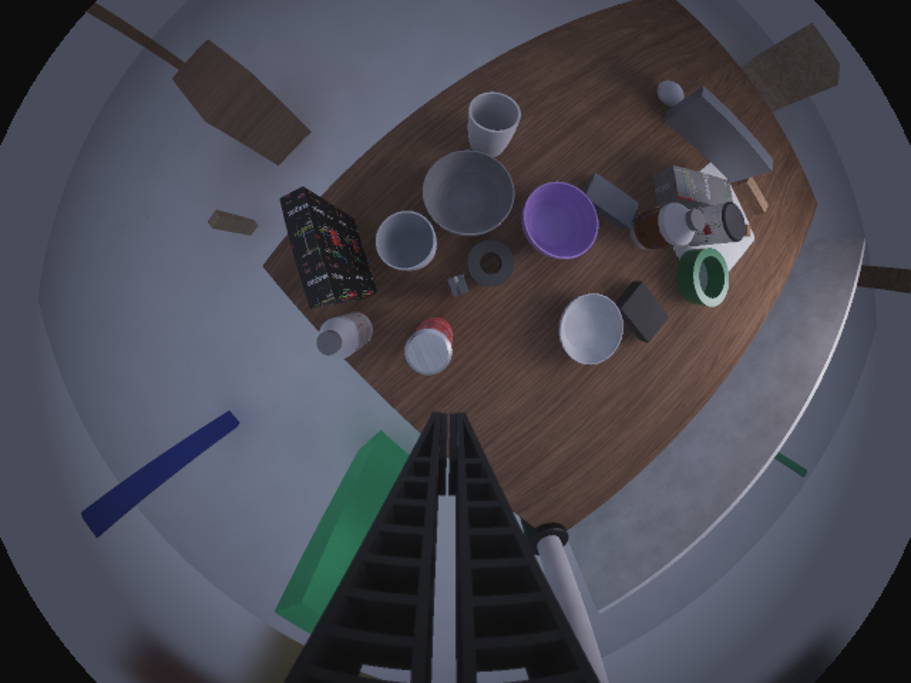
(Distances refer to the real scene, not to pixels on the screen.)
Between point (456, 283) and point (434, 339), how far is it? 4 inches
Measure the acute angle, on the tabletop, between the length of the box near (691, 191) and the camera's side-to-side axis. 4 deg
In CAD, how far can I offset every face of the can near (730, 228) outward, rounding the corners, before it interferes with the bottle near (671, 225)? 2 inches
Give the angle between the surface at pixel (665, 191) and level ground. 90 deg
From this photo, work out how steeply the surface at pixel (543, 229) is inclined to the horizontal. 1 deg
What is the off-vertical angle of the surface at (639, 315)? 89 deg
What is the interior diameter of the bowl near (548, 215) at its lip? 4 inches
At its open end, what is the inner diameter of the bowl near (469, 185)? 5 inches
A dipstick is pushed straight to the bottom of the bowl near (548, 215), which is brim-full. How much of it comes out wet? 2 inches
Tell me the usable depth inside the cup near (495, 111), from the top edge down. 4 inches
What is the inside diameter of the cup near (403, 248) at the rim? 3 inches
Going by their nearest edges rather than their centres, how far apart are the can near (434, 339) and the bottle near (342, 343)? 3 inches
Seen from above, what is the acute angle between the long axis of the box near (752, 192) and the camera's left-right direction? 40 deg
